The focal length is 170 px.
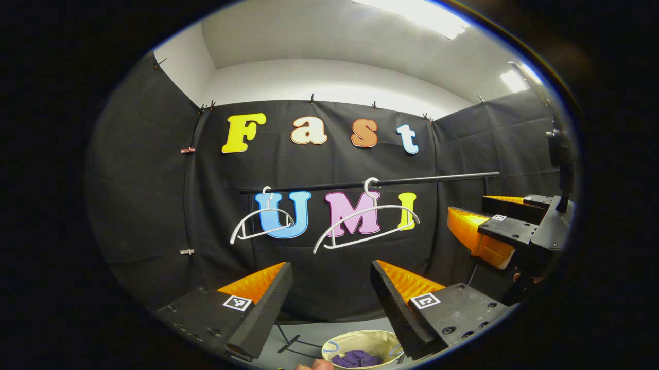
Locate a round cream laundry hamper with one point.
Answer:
(360, 343)

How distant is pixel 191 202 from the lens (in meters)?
0.770

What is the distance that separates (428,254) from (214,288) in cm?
164.0

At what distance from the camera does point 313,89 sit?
131.4cm

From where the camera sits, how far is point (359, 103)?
1.320 metres

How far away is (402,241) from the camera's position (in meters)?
1.016

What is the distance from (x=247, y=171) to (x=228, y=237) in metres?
0.488

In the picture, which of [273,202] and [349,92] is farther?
[349,92]

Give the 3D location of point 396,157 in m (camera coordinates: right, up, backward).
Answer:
(0.507, 0.251, -1.142)

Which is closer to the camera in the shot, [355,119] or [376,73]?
[355,119]

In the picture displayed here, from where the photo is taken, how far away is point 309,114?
1053 millimetres

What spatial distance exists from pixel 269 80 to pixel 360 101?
959mm

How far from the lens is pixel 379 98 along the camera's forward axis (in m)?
1.375

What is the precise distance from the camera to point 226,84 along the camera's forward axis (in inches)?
46.50

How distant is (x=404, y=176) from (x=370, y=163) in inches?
12.24

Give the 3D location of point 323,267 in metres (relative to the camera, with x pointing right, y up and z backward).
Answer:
(-0.033, -0.560, -0.897)

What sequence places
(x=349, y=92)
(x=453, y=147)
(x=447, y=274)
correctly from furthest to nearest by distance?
(x=349, y=92) > (x=453, y=147) > (x=447, y=274)

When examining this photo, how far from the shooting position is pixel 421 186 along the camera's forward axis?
1.094 m

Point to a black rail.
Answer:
[412, 181]

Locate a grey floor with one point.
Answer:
(309, 334)
